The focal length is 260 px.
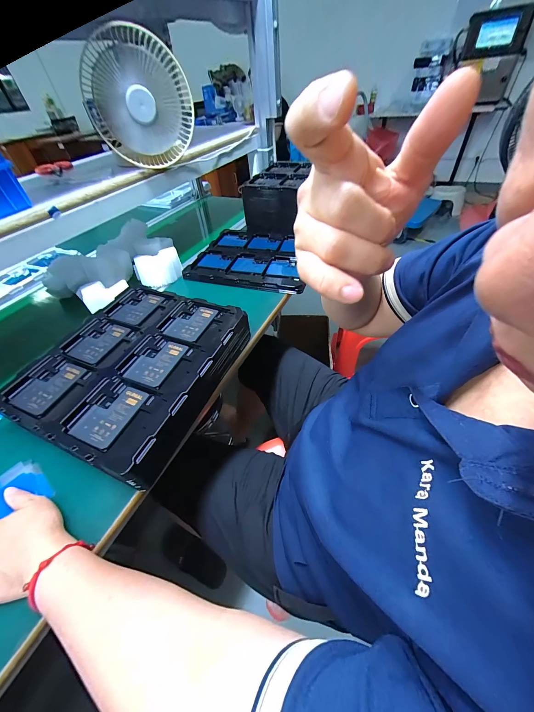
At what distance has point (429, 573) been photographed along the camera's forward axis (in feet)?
0.445

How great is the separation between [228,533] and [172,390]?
9.93 inches

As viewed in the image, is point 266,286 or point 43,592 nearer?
point 43,592

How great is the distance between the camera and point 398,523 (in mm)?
160

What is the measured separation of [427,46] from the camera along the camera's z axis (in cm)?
169.1

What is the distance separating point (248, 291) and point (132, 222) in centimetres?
41.2

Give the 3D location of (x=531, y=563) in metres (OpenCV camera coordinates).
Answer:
(0.109, 0.086, 0.107)

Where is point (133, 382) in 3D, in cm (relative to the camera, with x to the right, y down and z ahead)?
(-20.1, 4.0, 39.2)

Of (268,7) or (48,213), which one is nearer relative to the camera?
(48,213)

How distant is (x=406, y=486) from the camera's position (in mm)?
174

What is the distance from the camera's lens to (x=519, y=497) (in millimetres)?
106

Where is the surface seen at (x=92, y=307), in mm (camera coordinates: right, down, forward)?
(-358, -99, 532)

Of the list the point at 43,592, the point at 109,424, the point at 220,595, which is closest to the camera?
the point at 43,592

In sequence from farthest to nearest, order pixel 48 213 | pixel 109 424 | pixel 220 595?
pixel 220 595 → pixel 48 213 → pixel 109 424

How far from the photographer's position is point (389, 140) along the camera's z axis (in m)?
2.088

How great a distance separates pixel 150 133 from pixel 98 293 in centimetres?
36.2

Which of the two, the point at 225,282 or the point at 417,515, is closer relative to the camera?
the point at 417,515

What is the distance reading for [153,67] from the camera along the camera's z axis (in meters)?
0.493

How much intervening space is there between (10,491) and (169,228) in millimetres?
944

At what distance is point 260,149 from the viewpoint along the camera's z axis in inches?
34.74

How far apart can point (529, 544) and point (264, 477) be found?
0.414 m

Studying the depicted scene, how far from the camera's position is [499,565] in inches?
4.44

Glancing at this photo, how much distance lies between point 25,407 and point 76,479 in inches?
5.03
